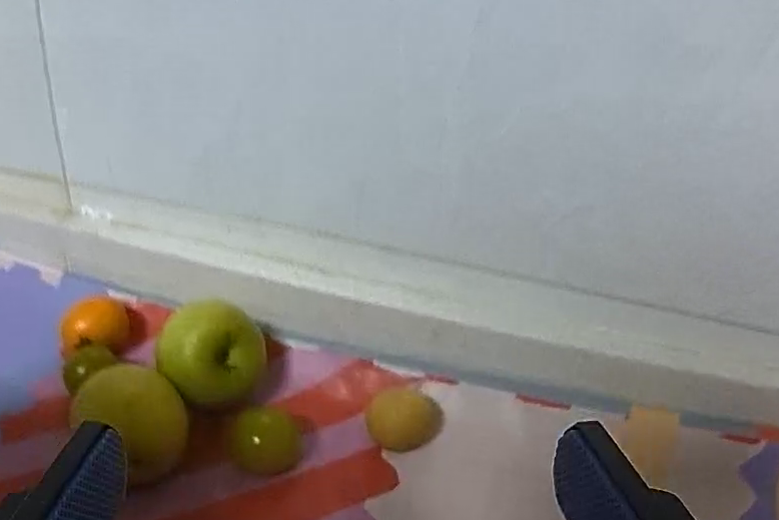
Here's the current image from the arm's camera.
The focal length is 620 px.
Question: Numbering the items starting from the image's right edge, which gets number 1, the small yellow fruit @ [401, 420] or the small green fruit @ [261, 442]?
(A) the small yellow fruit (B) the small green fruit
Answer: (A)

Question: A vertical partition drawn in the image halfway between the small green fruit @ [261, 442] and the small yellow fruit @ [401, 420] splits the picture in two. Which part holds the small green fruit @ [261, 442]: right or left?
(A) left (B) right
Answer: (A)

